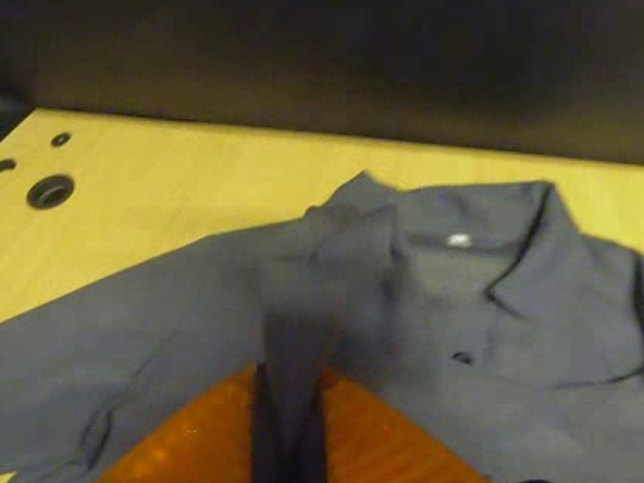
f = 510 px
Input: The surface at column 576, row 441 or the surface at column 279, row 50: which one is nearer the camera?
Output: surface at column 576, row 441
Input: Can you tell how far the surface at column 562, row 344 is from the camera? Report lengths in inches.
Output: 12
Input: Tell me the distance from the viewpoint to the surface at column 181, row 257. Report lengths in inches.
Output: 15
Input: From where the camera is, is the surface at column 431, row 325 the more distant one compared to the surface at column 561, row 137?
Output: No.
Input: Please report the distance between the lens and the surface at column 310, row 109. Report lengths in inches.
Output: 17
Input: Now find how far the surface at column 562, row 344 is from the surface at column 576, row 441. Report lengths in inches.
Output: 3
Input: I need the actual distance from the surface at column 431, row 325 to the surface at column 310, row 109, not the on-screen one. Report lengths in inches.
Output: 10
